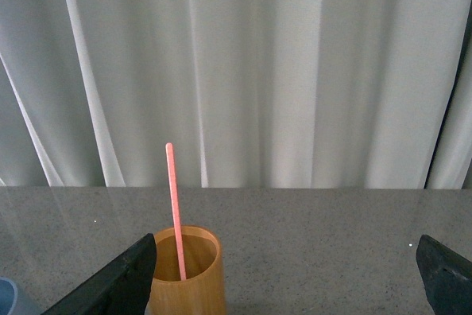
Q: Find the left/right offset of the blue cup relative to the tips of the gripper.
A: 22 centimetres left
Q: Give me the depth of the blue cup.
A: 28 centimetres
